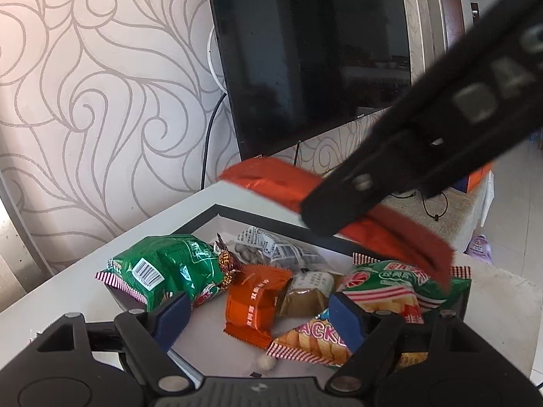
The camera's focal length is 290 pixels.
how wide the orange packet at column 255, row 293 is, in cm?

About 4.1 centimetres.

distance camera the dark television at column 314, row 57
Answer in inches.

I'd estimate 24.3 inches.

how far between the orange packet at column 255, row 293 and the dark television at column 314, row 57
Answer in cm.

It's about 63.3 centimetres.

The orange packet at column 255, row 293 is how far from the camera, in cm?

Around 21.6 centimetres.

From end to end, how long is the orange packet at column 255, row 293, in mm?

I'd guess 64 millimetres.

